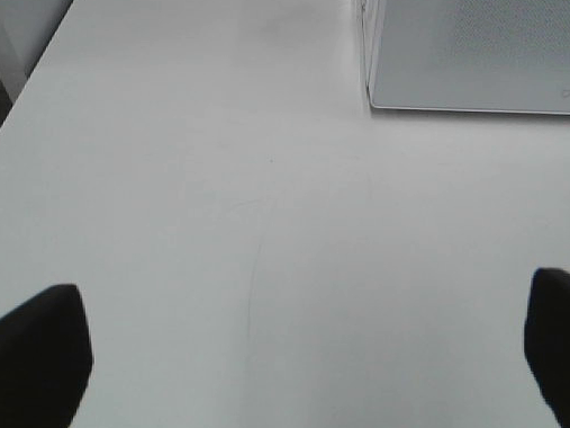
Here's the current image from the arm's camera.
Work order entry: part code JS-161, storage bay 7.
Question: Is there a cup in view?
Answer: No, there is no cup in view.

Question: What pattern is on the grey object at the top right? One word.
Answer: Dotted

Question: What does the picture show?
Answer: Two black gripper fingers are over a mostly empty pale surface, with part of a grey object with a finely dotted panel at the top right.

Question: In this image, which is closer: the point at (304, 365) or the point at (567, 206)?
Answer: point at (304, 365)

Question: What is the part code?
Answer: The part code is JS-161.

